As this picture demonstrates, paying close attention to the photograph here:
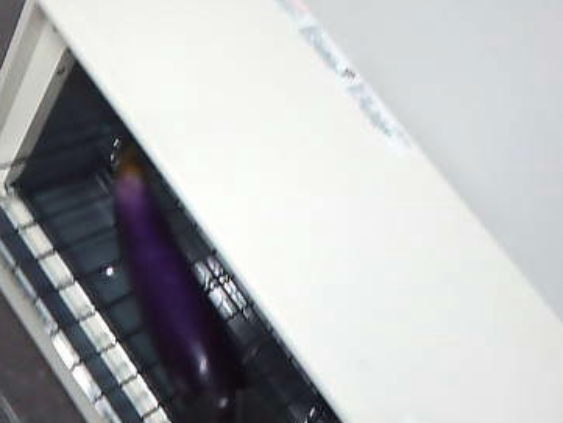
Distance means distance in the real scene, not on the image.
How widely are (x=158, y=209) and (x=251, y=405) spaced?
345mm

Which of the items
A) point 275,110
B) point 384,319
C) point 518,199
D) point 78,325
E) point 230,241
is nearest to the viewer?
point 230,241

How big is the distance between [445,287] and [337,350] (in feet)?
0.34

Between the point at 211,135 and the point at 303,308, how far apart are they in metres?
0.11

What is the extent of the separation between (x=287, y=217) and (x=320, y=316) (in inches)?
2.29

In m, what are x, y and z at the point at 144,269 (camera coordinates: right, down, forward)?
(-0.081, 0.034, 0.409)

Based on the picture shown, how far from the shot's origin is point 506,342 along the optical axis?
420 millimetres

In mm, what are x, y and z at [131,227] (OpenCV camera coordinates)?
(-92, 9, 425)

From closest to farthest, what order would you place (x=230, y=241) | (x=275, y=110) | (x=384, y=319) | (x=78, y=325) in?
(x=230, y=241)
(x=384, y=319)
(x=275, y=110)
(x=78, y=325)

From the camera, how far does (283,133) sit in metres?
0.42

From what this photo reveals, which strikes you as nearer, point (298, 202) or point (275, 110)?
point (298, 202)

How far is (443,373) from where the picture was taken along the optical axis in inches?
14.75

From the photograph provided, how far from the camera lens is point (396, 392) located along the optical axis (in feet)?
1.14

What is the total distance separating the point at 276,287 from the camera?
34.3cm

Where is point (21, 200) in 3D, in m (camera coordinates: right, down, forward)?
(-0.179, -0.008, 0.471)

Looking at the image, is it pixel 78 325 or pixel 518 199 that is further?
pixel 518 199

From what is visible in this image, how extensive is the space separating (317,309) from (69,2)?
209 mm

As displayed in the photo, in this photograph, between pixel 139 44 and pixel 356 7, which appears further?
pixel 356 7

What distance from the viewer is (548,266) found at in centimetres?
74.2

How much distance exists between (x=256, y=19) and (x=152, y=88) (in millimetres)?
122

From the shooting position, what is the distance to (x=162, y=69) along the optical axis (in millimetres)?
389

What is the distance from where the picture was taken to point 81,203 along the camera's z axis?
515mm

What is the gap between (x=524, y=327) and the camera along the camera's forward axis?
43.8cm
